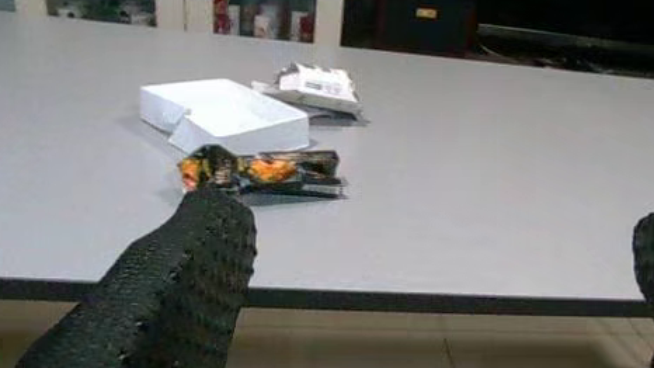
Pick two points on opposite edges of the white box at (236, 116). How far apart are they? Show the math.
Actual span ≈ 15.9 cm
Endpoints: (141, 116), (306, 116)
Span in the image = 306 - 141 = 165 px
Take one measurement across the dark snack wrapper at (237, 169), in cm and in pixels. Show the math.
Actual span ≈ 12.1 cm
Endpoints: (178, 167), (335, 174)
Span in the image = √((335 - 178)² + (174 - 167)²) = 157 px
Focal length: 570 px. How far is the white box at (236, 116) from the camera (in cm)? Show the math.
Depth = focal length × actual span / span in the image = 570 × 15.9 / 165 = 54.9 cm
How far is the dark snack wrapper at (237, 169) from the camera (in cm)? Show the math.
Depth = focal length × actual span / span in the image = 570 × 12.1 / 157 = 43.9 cm
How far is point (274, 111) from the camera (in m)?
0.56
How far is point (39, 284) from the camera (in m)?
0.32
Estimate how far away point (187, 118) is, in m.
0.49
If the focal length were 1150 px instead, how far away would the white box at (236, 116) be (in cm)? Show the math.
Depth = focal length × actual span / span in the image = 1150 × 15.9 / 165 = 110.8 cm
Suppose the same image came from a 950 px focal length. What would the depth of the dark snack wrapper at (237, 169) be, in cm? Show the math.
Depth = focal length × actual span / span in the image = 950 × 12.1 / 157 = 73.2 cm
